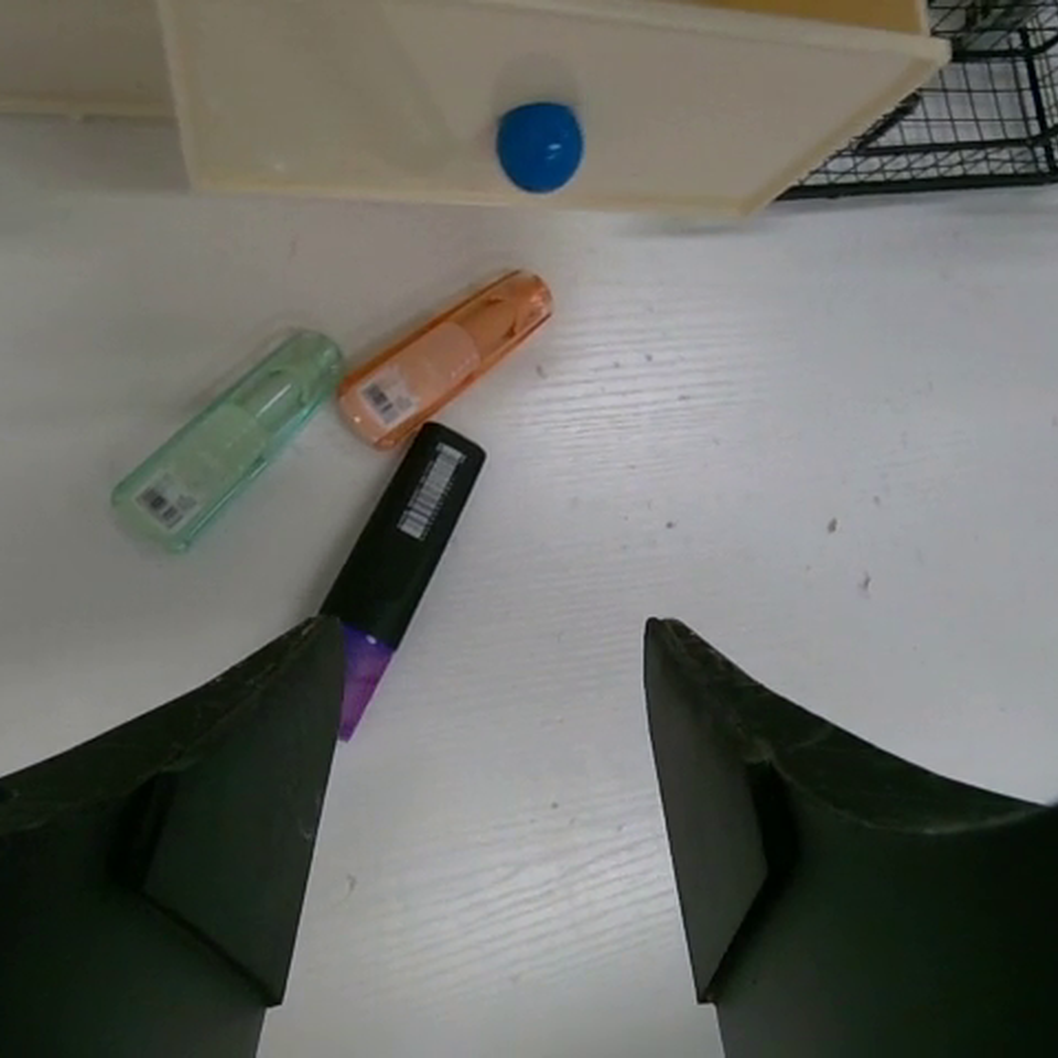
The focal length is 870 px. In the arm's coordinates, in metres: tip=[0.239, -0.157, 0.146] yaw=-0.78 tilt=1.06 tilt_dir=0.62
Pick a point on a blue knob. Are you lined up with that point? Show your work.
Blue knob: at (538, 133)
Spot straight below the gripper: (385, 648)
Offset right in the picture ≈ 0.014 m
Offset up in the picture ≈ 0.104 m
Picture right, in the arm's axes = (cos(yaw), sin(yaw)) = (cos(-0.78), sin(-0.78)) = (0.711, -0.703)
Picture up, in the arm's axes = (-sin(yaw), cos(yaw)) = (0.703, 0.711)
Move = offset right * picture right + offset up * picture up = 0.014 * (0.711, -0.703) + 0.104 * (0.703, 0.711) = (0.083, 0.064) m
Target = tip + move = (0.239, -0.157) + (0.083, 0.064) = (0.322, -0.093) m
Distance to move = sqrt(0.083^2 + 0.064^2) = 0.105 m
Lined up (within 0.02 m)? 0.105 >= 0.02, so no
